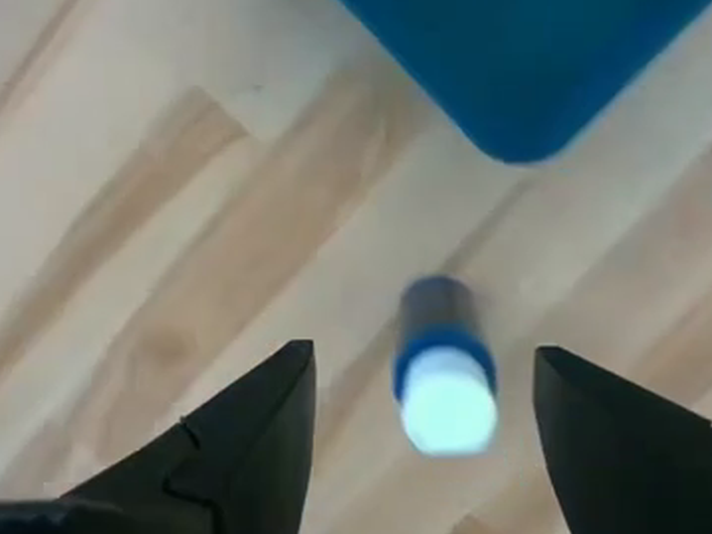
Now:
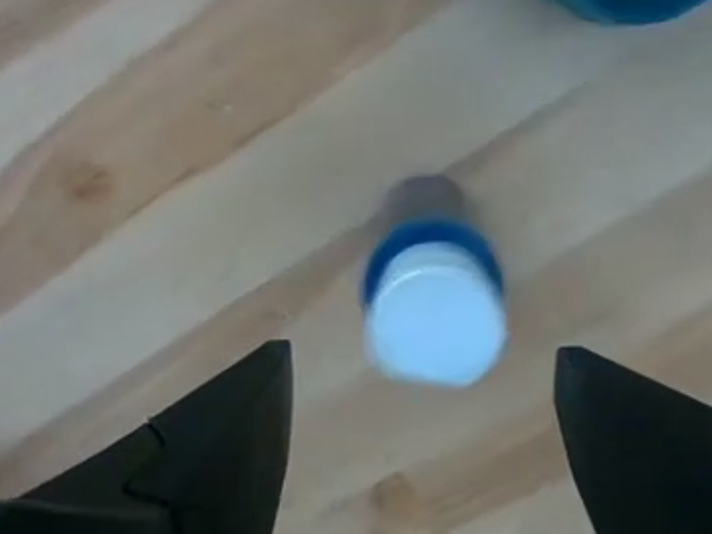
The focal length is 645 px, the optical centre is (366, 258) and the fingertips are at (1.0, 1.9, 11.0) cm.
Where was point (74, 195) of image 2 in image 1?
[160, 364]
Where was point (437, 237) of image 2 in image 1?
[436, 341]
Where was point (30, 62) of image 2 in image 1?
[108, 268]
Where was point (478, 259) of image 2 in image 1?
[472, 354]
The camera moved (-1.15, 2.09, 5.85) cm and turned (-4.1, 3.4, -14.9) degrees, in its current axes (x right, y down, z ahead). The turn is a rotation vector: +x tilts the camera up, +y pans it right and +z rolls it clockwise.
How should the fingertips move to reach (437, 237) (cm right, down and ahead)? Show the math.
In image 1: (436, 341)
Lens distortion: small
With the camera's turn undone = (436, 341) rotated by (4.1, -3.4, 14.9) degrees = (380, 305)
Parallax in y = 305 - 237 = 68 px
Pixels from centre = 305 - 258 = 47 px
Depth = (focal length × move down - pixels from centre × move ahead) / parallax = (645 × 2.09 - 47 × 5.85) / 68 = (1348.05 - 274.95) / 68 = 1073.1 / 68 = 15.8 cm
Right of the camera = (x - centre x) × depth / focal length = (437 - 366) × 15.8 / 645 = 1.7 cm
Down from the camera = (y - centre y) × depth / focal length = (237 - 258) × 15.8 / 645 = -0.5 cm
Offset = (right, down, depth) - fingertips = (1.7, -0.5, 15.8) - (1.0, 1.9, 11.0) = (0.7, -2.4, 4.8) cm
Between the fingers? no
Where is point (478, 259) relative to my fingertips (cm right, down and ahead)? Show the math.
In image 1: (472, 354)
Lens distortion: small
With the camera's turn undone = (472, 354) rotated by (4.1, -3.4, 14.9) degrees = (411, 326)
Parallax in x = 411 - 478 = -67 px
Pixels from centre = 411 - 366 = 45 px
Depth = (focal length × move right - pixels from centre × move ahead) / parallax = (645 × (-1.15) - 45 × 5.85) / (-67) = (-741.75 - 263.25) / (-67) = -1005 / (-67) = 15.0 cm
Right of the camera = (x - centre x) × depth / focal length = (478 - 366) × 15.0 / 645 = 2.6 cm
Down from the camera = (y - centre y) × depth / focal length = (259 - 258) × 15.0 / 645 = 0.0 cm
Offset = (right, down, depth) - fingertips = (2.6, 0.0, 15.0) - (1.0, 1.9, 11.0) = (1.6, -1.9, 4.0) cm
Between the fingers? no
